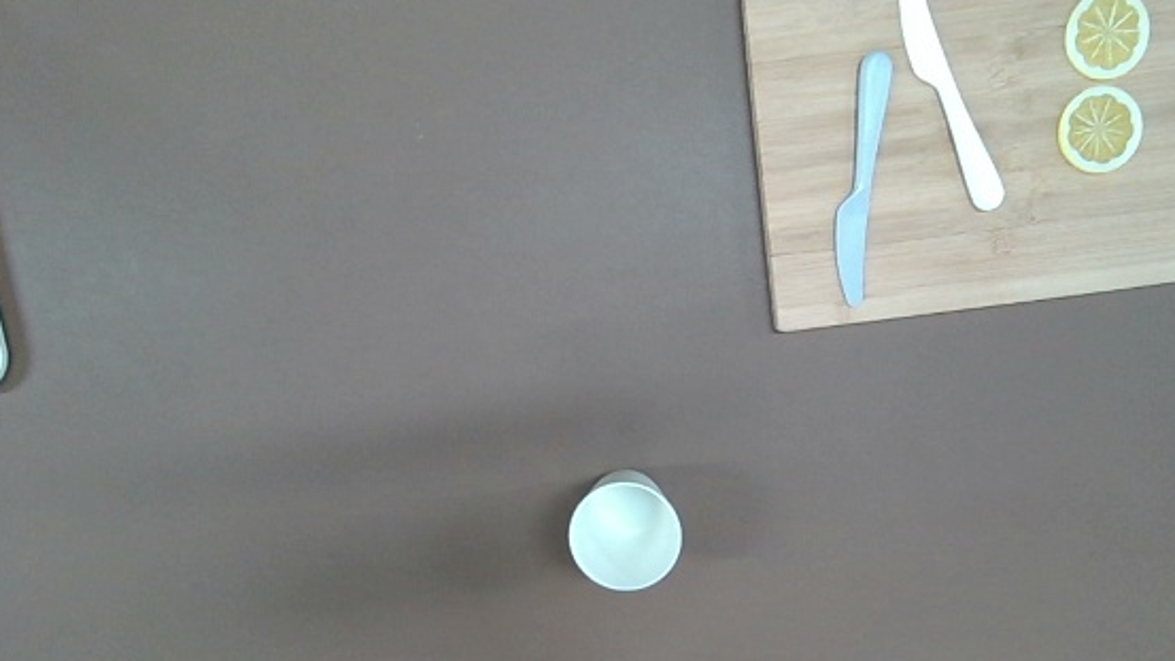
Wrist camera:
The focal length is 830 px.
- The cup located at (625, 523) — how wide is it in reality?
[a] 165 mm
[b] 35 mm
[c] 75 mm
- [c] 75 mm
